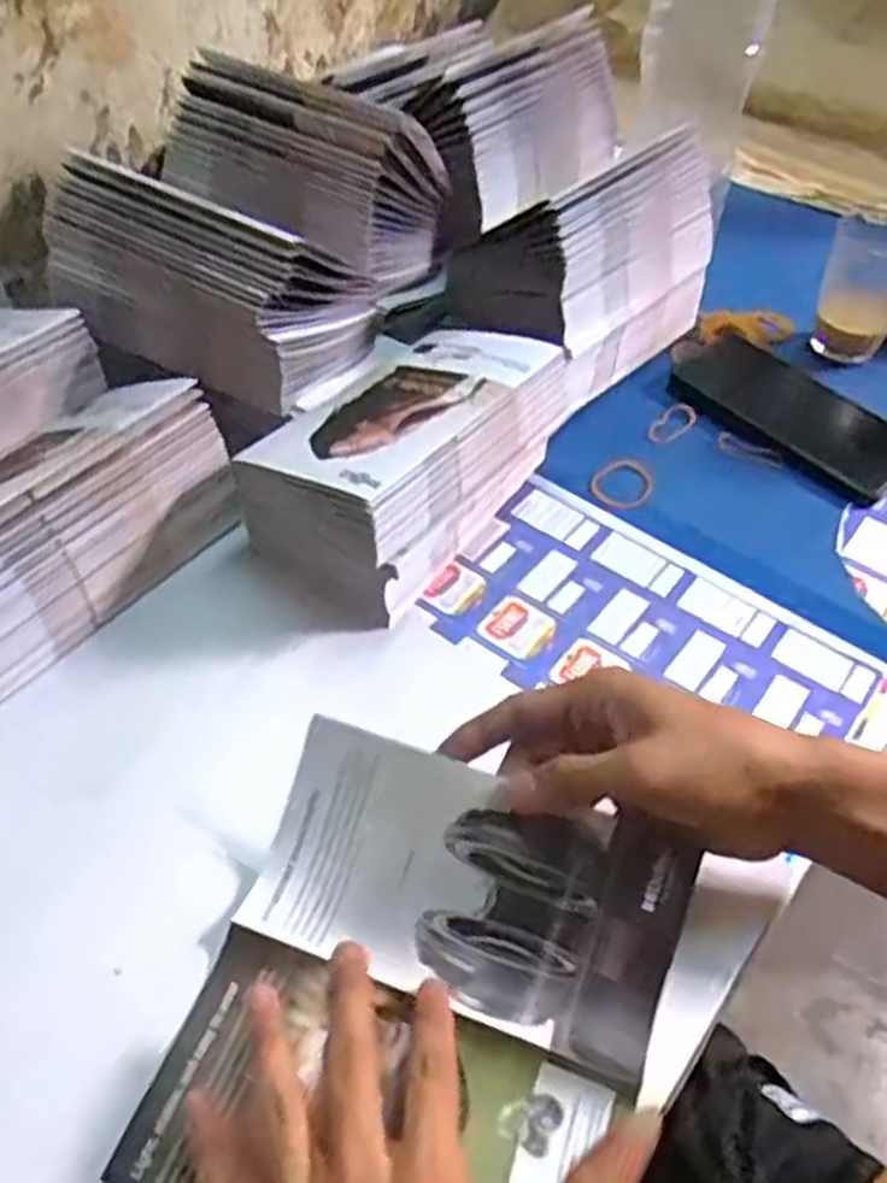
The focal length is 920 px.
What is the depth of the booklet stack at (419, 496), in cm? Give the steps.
Edges: (549, 343), (318, 591)
Real size ≈ 19.4 cm
Size in pixels = √((549 - 318)² + (591 - 343)²) = 339 px
Distance = focal length · real size / size in pixels = 920 · 19.4 / 339 = 52.6 cm
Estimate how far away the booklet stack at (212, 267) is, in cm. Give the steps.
Edges: (44, 211), (370, 348)
Real size ≈ 21.2 cm
Size in pixels = √((370 - 44)² + (348 - 211)²) = 354 px
Distance = focal length · real size / size in pixels = 920 · 21.2 / 354 = 55.1 cm
